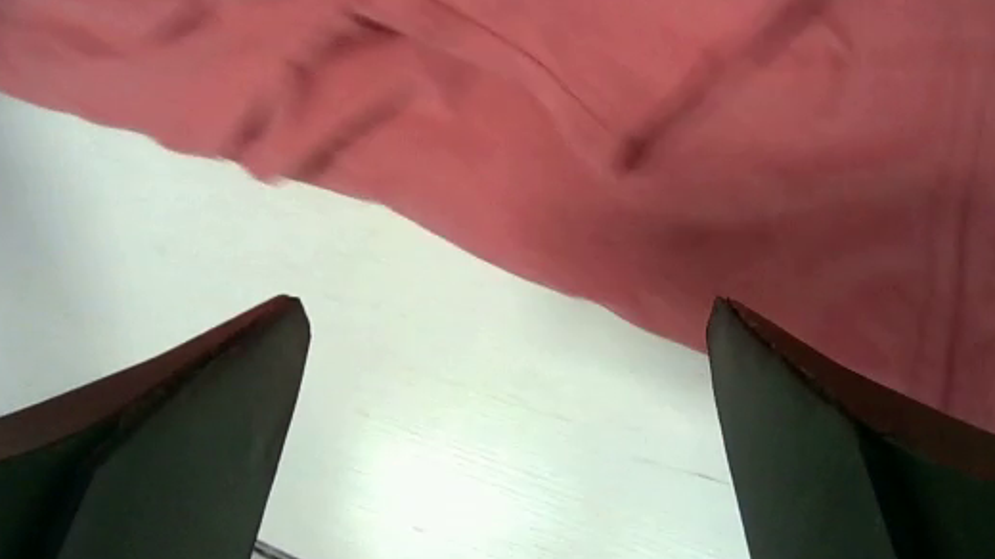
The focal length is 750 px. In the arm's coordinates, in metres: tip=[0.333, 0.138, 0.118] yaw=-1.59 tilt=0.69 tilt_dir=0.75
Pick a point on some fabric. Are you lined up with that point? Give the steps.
Fabric: pixel (676, 37)
Where the gripper would land if lowered vertically: (686, 170)
Offset right in the image: about -0.007 m
Offset up in the image: about 0.040 m
Image right, in the arm's axes = (cos(yaw), sin(yaw)) = (cos(-1.59), sin(-1.59)) = (-0.019, -1.000)
Image up, in the arm's axes = (-sin(yaw), cos(yaw)) = (1.000, -0.019)
Move = offset right * image right + offset up * image up = -0.007 * (-0.019, -1.000) + 0.040 * (1.000, -0.019) = (0.040, 0.006) m
New position = tip + move = (0.333, 0.138) + (0.040, 0.006) = (0.373, 0.144) m
Length of the move = sqrt(0.040^2 + 0.006^2) = 0.040 m
Lined up (within 0.02 m)? 0.040 >= 0.02, so no
